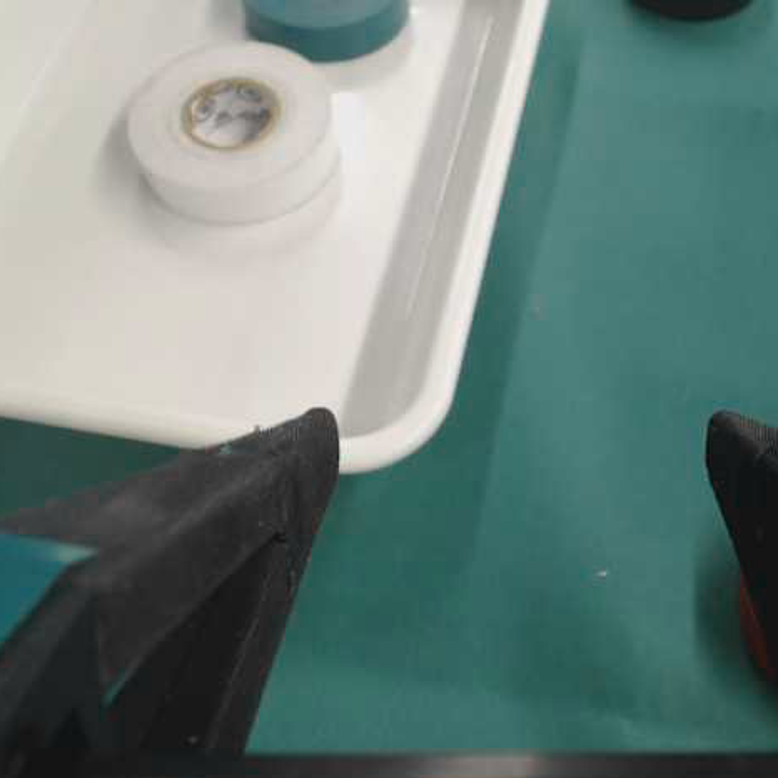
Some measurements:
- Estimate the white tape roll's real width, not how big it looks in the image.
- 0.073 m.
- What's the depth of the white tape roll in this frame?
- 0.407 m.
